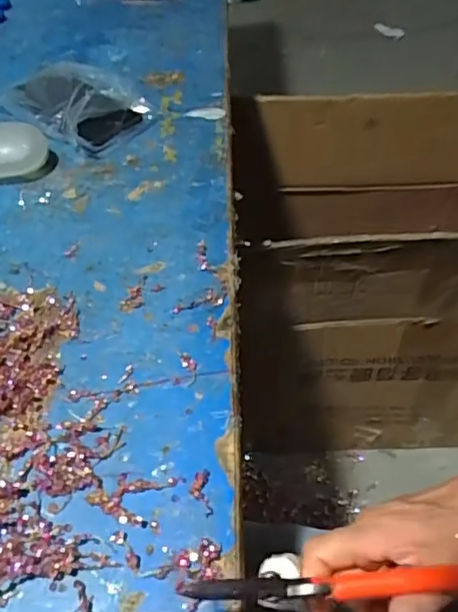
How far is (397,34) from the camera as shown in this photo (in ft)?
6.651

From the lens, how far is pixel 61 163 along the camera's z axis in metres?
0.608

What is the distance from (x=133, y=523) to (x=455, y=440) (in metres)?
0.882

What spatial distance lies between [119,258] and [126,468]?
196mm

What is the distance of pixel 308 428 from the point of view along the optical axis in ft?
3.540

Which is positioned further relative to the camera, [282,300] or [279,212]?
[279,212]

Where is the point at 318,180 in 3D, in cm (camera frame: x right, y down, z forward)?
(16.0, -22.4, 103.9)

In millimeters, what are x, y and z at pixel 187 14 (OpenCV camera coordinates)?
(-61, -422, 833)

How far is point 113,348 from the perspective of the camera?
17.37 inches

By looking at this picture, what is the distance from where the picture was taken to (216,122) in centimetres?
63.6

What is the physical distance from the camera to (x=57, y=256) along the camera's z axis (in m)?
0.508

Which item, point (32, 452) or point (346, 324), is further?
point (346, 324)

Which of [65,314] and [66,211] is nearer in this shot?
[65,314]

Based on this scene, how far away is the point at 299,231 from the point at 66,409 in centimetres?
80.0

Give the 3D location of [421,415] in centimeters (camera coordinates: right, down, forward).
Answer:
(34.2, 19.4, 103.8)

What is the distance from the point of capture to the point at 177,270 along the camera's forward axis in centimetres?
49.1

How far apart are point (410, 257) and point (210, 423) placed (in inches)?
17.34

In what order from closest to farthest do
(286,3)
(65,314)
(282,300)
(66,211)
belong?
(65,314) → (66,211) → (282,300) → (286,3)

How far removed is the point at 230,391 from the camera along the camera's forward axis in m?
0.414

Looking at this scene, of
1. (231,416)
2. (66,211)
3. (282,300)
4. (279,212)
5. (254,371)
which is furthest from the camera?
(279,212)

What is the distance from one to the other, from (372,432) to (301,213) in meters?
0.431

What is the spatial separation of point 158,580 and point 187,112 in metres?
0.497

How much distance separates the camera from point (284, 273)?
75.0 cm
